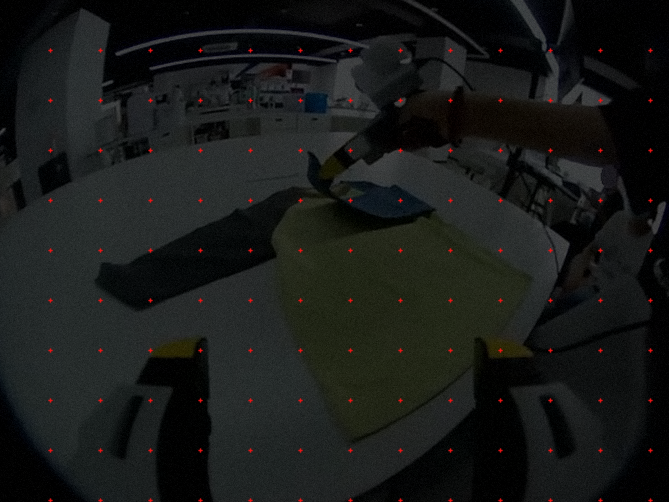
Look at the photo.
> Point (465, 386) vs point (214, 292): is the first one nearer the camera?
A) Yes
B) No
A
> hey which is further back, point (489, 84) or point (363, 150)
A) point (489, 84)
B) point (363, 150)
A
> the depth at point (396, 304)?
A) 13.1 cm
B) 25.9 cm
B
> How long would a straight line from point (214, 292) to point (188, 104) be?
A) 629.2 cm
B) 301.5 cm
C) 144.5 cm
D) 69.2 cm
A
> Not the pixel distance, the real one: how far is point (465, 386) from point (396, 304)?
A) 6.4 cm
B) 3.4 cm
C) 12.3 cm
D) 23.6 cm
C
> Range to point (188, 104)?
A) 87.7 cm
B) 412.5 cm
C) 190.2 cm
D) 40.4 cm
B
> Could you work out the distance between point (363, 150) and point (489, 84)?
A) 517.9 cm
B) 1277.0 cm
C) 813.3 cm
A
